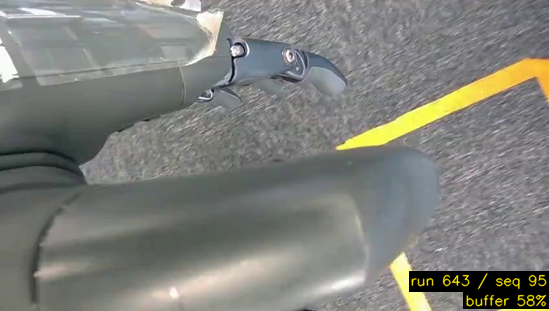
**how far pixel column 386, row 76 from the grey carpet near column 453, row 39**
13.6 centimetres

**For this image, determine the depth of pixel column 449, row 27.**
50.4 centimetres

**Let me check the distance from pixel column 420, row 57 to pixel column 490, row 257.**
40.5 centimetres

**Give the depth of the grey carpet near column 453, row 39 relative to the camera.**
50.5 centimetres

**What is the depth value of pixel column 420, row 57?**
51.4 centimetres

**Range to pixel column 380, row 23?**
51.7 centimetres

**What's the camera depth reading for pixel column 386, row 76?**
52.5 centimetres

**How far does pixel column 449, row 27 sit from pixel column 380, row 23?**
12.4 centimetres

